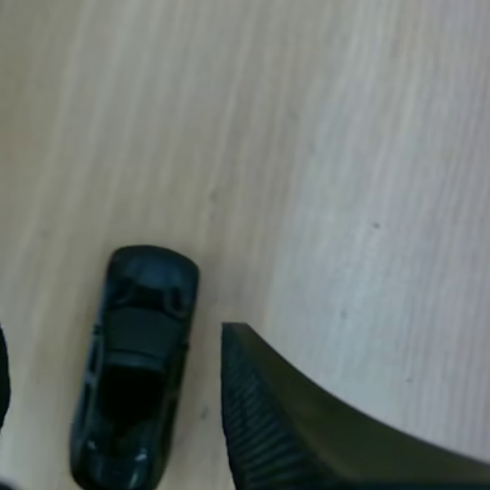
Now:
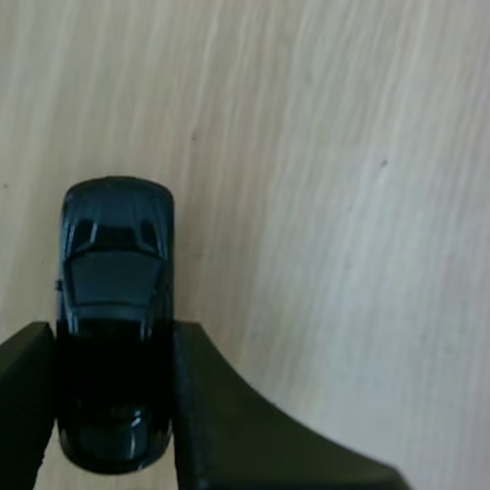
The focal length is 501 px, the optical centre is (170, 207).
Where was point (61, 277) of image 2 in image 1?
[99, 323]
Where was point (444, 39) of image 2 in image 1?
[427, 121]
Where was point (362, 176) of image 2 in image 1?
[357, 236]
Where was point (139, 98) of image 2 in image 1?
[165, 161]
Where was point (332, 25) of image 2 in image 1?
[333, 105]
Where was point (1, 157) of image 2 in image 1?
[42, 208]
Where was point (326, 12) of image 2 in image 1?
[327, 94]
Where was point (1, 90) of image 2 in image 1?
[45, 149]
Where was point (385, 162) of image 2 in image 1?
[377, 225]
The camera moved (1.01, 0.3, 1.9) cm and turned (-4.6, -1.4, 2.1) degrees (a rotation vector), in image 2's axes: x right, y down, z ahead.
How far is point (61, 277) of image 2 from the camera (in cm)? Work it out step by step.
Match in image 1: (99, 323)
Lens distortion: small
Without the rotation = (99, 323) rotated by (4.6, 1.4, -2.1) degrees = (116, 283)
Parallax in x = 116 − 61 = 55 px
Pixels from centre = 116 − 170 = -54 px
Depth = (focal length × move right − pixels from centre × move ahead) ÷ parallax = (501 × 1.01 − (-54) × 1.9) ÷ 55 = (506.01 − (-102.6)) ÷ 55 = 608.61 ÷ 55 = 11.1 cm
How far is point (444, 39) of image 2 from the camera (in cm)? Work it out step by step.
Match in image 1: (427, 121)
Lens distortion: small
Without the rotation = (427, 121) rotated by (4.6, 1.4, -2.1) degrees = (443, 68)
Parallax in y = 68 − 39 = 29 px
Pixels from centre = 68 − 207 = -139 px
Depth = (focal length × move down − pixels from centre × move ahead) ÷ parallax = (501 × 0.3 − (-139) × 1.9) ÷ 29 = (150.3 − (-264.1)) ÷ 29 = 414.4 ÷ 29 = 14.3 cm
